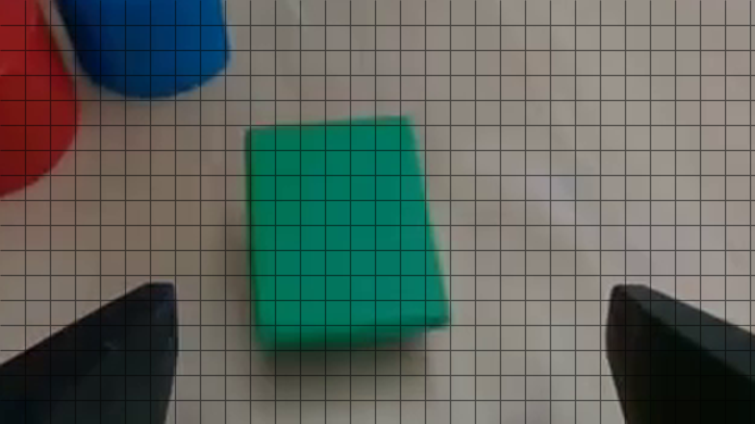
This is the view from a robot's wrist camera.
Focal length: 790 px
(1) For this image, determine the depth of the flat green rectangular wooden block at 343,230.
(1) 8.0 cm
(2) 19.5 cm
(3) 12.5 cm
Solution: 3
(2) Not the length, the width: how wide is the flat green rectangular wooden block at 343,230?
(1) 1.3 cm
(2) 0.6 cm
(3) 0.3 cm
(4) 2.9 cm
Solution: 4
